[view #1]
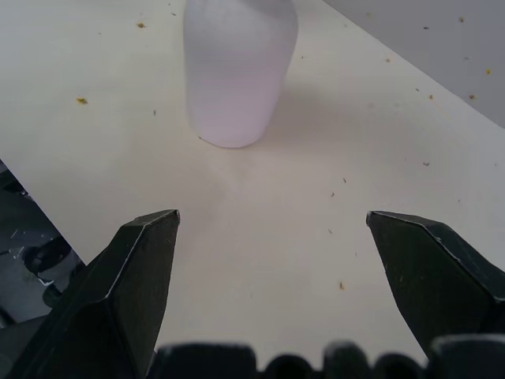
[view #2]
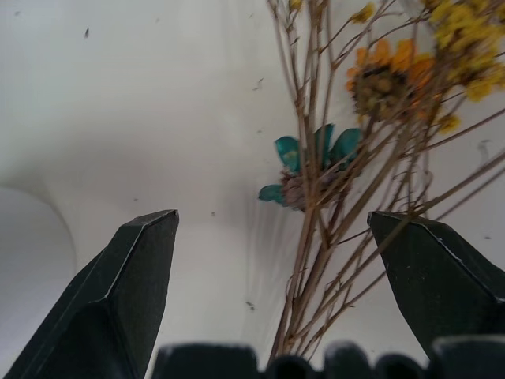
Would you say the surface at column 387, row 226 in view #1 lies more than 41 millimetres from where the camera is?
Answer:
yes
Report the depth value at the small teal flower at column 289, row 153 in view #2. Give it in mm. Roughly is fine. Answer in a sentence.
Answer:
The camera is 165 millimetres from the small teal flower at column 289, row 153 in view #2.
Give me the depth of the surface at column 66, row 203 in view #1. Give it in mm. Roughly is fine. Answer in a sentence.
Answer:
It's 233 millimetres away.
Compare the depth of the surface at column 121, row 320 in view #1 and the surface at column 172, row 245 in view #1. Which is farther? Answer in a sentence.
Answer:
I'd go with the surface at column 172, row 245 in view #1.
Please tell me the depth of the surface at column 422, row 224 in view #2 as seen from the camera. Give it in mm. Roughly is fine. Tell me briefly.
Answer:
Around 78 millimetres.
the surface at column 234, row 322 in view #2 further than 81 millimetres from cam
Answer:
yes
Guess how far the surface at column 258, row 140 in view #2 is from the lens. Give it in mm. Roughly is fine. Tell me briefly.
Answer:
172 millimetres.
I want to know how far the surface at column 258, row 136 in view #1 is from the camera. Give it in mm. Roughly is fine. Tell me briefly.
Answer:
Looks like 282 millimetres.
